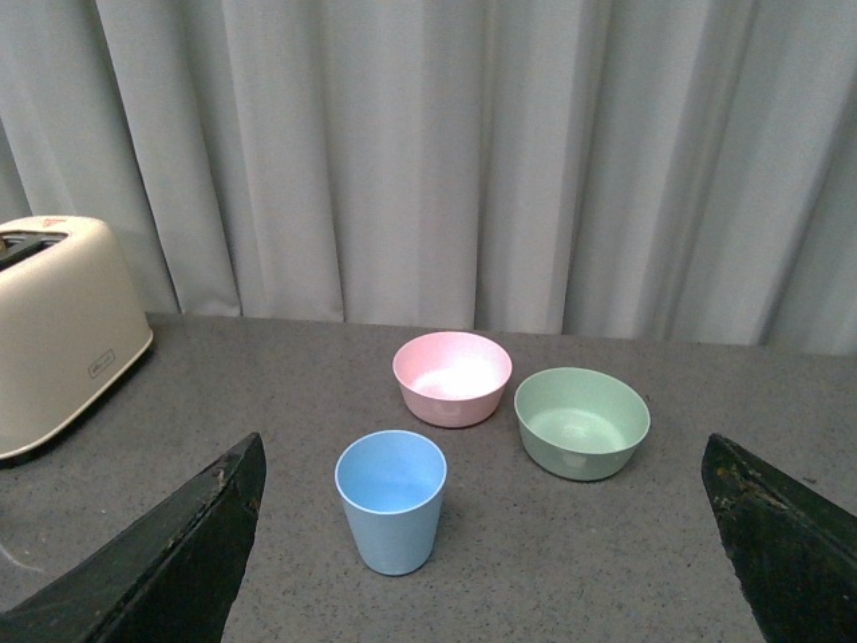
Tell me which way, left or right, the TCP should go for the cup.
Left
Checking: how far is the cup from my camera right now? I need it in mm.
411 mm
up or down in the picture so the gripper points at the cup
Down
